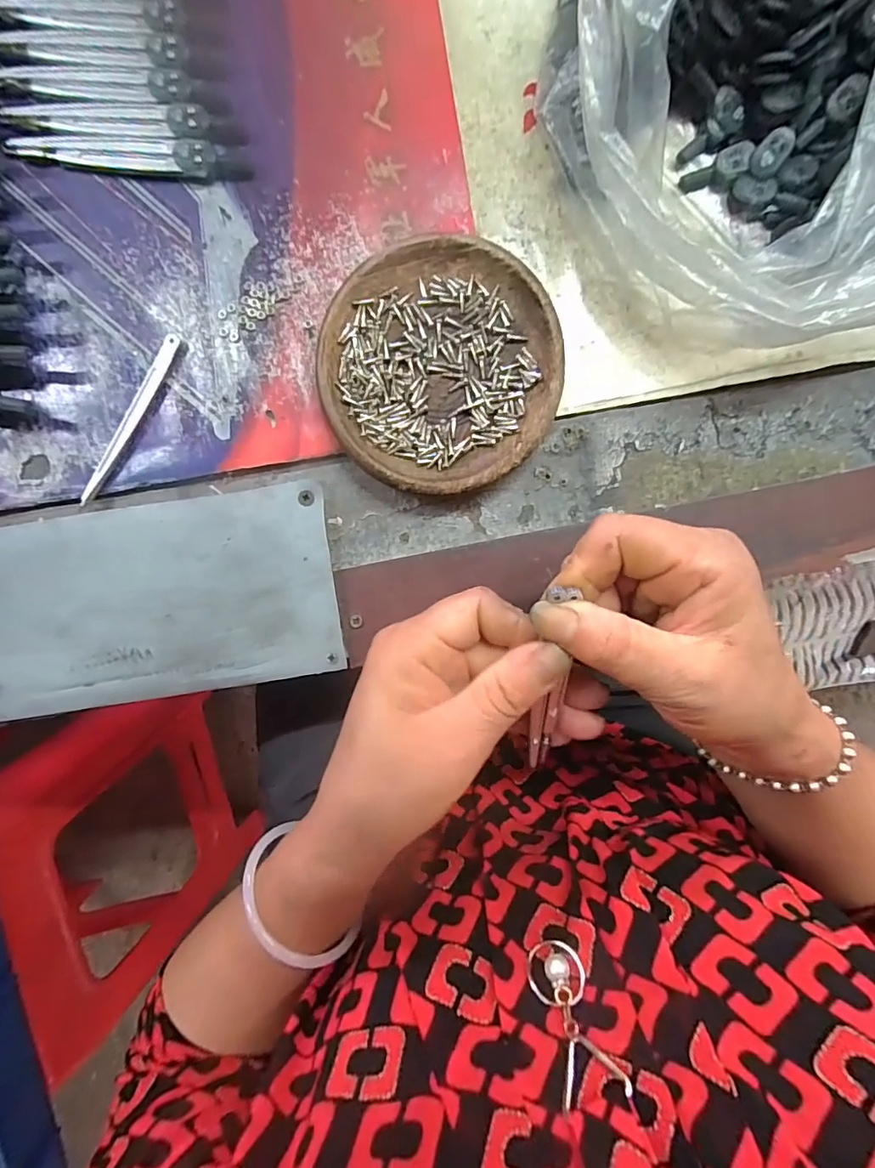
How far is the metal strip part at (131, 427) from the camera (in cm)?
25.2
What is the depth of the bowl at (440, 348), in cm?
25.1
